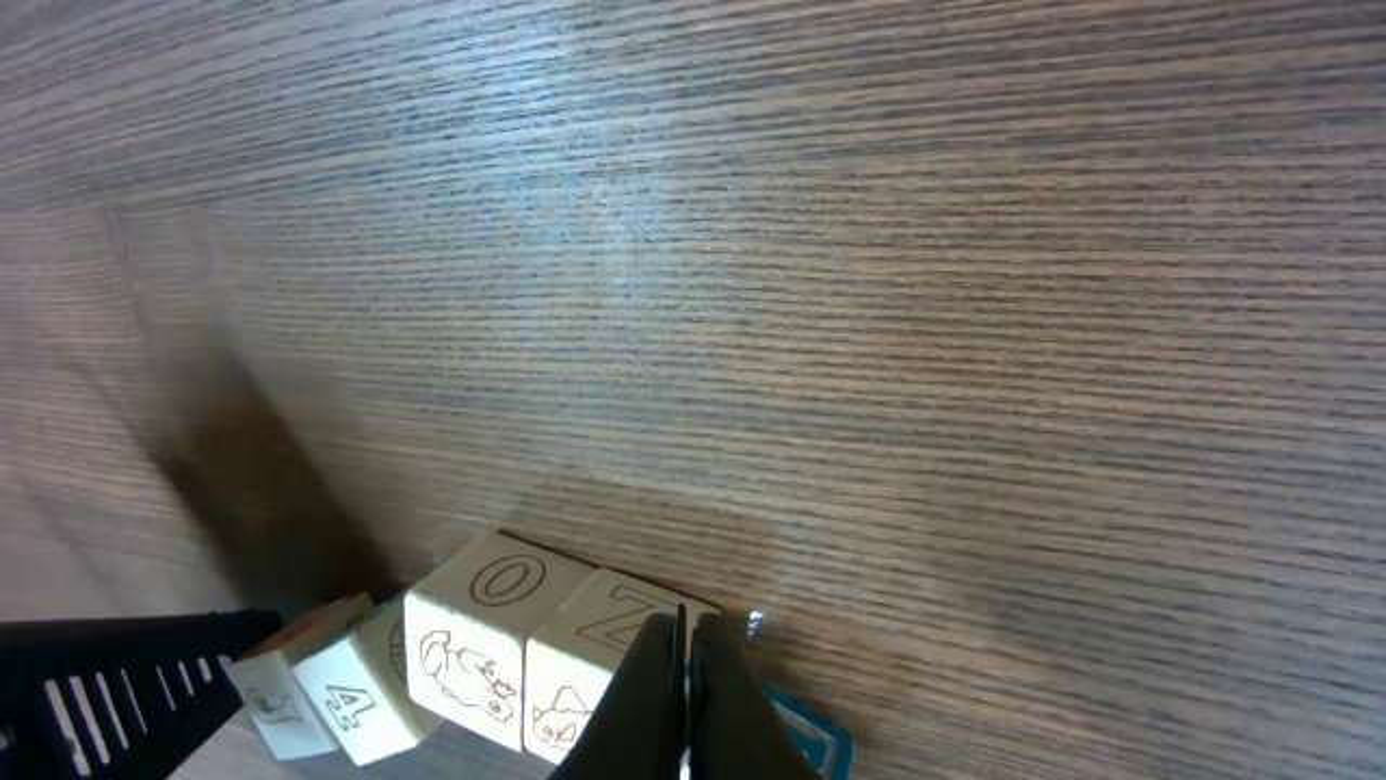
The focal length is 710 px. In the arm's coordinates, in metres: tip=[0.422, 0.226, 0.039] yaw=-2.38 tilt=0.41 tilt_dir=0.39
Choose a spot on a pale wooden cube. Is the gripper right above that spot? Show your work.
Pale wooden cube: pixel (479, 605)
Spot straight below the gripper: (779, 502)
Offset right in the picture ≈ -0.055 m
Offset up in the picture ≈ -0.022 m
Picture right, in the arm's axes = (cos(yaw), sin(yaw)) = (cos(-2.38), sin(-2.38)) = (-0.724, -0.690)
Picture up, in the arm's axes = (-sin(yaw), cos(yaw)) = (0.690, -0.724)
Move = offset right × picture right + offset up × picture up = -0.055 × (-0.724, -0.690) + (-0.022) × (0.690, -0.724) = (0.025, 0.054) m
Target = tip + move = (0.422, 0.226) + (0.025, 0.054) = (0.447, 0.280) m
Length of the move = √(0.025² + 0.054²) = 0.060 m
Lined up (within 0.02 m)? 0.060 ≥ 0.02, so no
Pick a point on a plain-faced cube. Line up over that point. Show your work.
Plain-faced cube: pixel (579, 642)
Spot straight below the gripper: (779, 502)
Offset right in the picture ≈ -0.031 m
Offset up in the picture ≈ -0.024 m
Picture right, in the arm's axes = (cos(yaw), sin(yaw)) = (cos(-2.38), sin(-2.38)) = (-0.724, -0.690)
Picture up, in the arm's axes = (-sin(yaw), cos(yaw)) = (0.690, -0.724)
Move = offset right × picture right + offset up × picture up = -0.031 × (-0.724, -0.690) + (-0.024) × (0.690, -0.724) = (0.006, 0.039) m
Target = tip + move = (0.422, 0.226) + (0.006, 0.039) = (0.428, 0.265) m
Length of the move = √(0.006² + 0.039²) = 0.039 m
Lined up before the move (within 0.02 m)? 0.039 ≥ 0.02, so no
